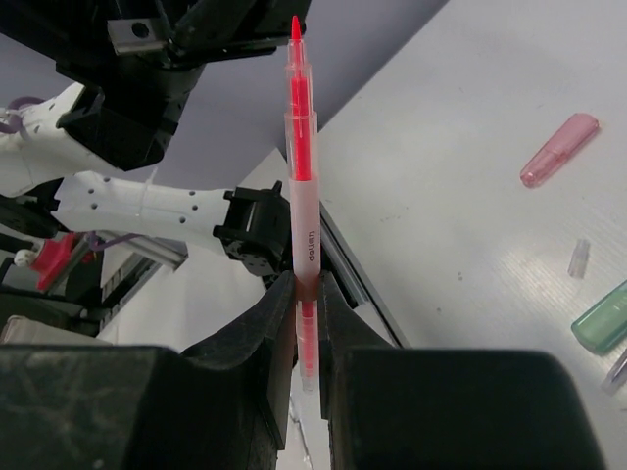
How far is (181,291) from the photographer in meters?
0.718

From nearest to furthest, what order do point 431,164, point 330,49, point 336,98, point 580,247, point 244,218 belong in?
point 580,247
point 244,218
point 431,164
point 330,49
point 336,98

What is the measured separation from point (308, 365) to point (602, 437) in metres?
0.138

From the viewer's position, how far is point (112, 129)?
264mm

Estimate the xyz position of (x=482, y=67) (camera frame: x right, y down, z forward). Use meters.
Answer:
(0.210, -0.216, 0.499)

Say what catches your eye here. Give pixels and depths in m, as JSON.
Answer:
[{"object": "counter", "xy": [470, 195], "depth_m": 0.423}, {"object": "pink pen", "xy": [301, 156], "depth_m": 0.122}]

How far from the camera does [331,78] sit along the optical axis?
26.67 inches

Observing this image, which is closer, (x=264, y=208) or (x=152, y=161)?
(x=152, y=161)

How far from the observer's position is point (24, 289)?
1.669 meters

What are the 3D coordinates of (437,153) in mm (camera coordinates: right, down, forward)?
(145, -99, 481)

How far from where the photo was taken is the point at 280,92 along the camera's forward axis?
664mm

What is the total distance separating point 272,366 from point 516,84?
1.589 ft

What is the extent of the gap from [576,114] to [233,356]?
0.428m

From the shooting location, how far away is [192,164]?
69.3 cm

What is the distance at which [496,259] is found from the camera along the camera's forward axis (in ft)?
1.223

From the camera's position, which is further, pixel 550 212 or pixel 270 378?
pixel 550 212

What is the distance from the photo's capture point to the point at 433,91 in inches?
21.11

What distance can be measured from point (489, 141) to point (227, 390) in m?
0.458
